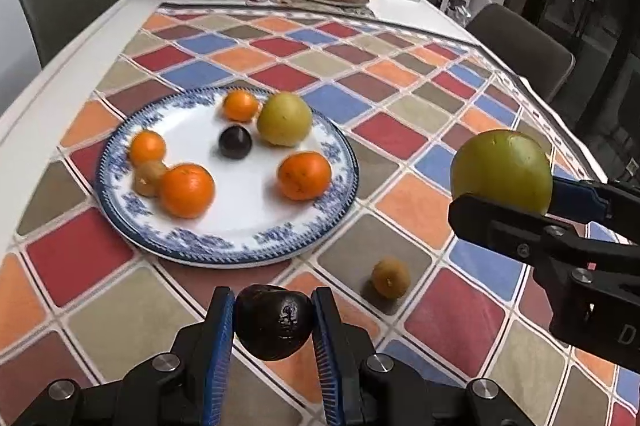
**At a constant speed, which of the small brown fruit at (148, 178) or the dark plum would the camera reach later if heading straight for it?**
The small brown fruit

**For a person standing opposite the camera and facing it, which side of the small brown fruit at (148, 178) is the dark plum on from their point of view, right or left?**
Left

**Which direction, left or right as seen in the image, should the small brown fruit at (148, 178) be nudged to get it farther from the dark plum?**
Left

